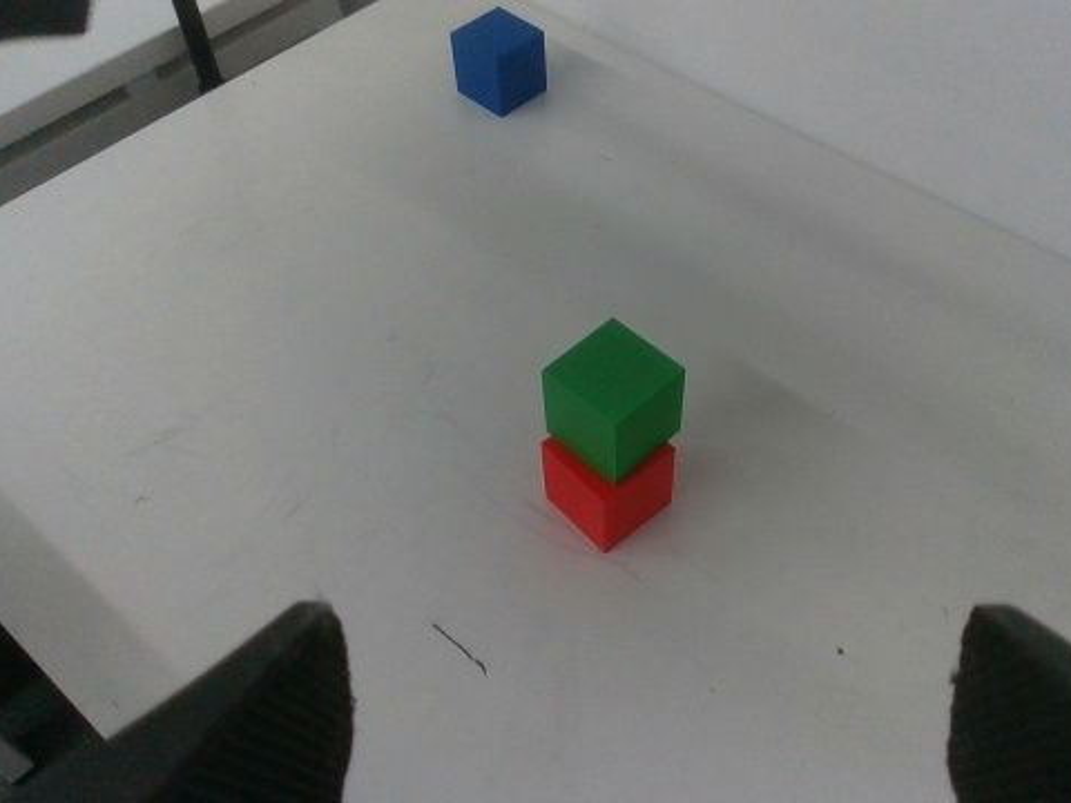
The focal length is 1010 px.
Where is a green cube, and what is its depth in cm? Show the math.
Pixel: (612, 382)
Opposite edges: (562, 355), (665, 441)
Size in the image = √((665 - 562)² + (441 - 355)²) = 134 px
Real size ≈ 6.8 cm
Depth = focal length × real size / size in the image = 1010 × 6.8 / 134 = 51.3 cm
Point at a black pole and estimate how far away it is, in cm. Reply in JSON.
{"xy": [195, 54], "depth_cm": 86.3}
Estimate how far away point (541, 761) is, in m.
0.464
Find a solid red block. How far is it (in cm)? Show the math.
Pixel: (608, 509)
Opposite edges: (547, 493), (669, 500)
Size in the image = √((669 - 547)² + (500 - 493)²) = 122 px
Real size ≈ 6.6 cm
Depth = focal length × real size / size in the image = 1010 × 6.6 / 122 = 54.6 cm
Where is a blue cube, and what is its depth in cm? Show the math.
Pixel: (498, 43)
Opposite edges: (456, 67), (543, 55)
Size in the image = √((543 - 456)² + (67 - 55)²) = 88 px
Real size ≈ 6.6 cm
Depth = focal length × real size / size in the image = 1010 × 6.6 / 88 = 75.8 cm
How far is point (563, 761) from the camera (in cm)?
46.4
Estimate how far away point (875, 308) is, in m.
0.657
